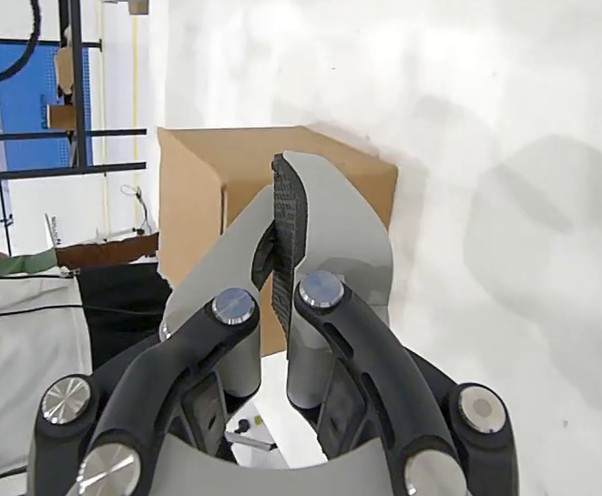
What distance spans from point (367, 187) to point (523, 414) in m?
0.097

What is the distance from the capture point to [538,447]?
0.500ft

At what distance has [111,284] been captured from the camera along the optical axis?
0.861m

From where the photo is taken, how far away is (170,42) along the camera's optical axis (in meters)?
0.410

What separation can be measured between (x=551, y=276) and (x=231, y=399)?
0.103 metres

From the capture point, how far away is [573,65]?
0.116m

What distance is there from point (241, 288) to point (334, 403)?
0.029 m

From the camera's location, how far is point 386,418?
71 millimetres

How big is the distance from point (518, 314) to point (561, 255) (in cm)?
2.7

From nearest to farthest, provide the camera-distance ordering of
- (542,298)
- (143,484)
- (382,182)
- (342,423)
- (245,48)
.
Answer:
(143,484)
(342,423)
(542,298)
(382,182)
(245,48)

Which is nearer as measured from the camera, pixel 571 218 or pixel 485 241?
pixel 571 218

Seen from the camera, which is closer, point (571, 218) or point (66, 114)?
point (571, 218)

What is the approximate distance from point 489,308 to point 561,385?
0.031 m

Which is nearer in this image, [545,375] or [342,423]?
[342,423]

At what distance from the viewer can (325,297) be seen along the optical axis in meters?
0.088

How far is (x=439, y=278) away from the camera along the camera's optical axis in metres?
0.177

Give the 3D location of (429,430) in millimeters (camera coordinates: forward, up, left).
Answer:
(67, -26, -17)

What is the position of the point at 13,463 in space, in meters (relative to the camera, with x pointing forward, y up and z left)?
(0.758, -0.360, 0.487)

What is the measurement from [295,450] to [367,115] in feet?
0.741

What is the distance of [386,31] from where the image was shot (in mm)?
173

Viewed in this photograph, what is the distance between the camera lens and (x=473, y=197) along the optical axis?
15.5 centimetres

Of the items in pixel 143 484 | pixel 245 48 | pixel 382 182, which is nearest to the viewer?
pixel 143 484

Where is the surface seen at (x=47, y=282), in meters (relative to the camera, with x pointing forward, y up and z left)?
(0.801, -0.065, 0.474)
